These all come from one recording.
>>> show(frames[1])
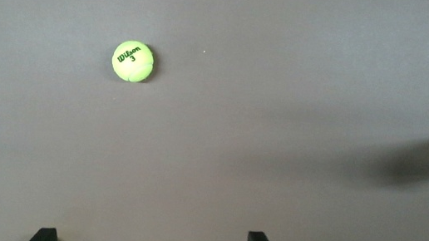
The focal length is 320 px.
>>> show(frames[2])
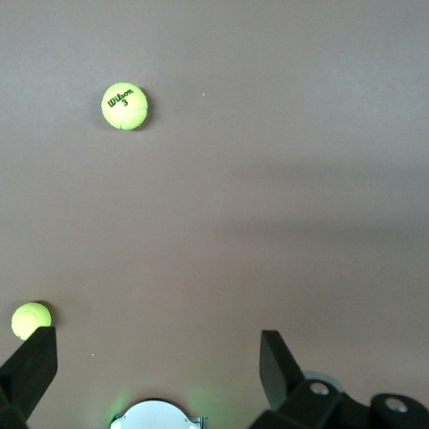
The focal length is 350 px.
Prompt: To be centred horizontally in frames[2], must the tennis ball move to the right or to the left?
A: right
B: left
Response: A

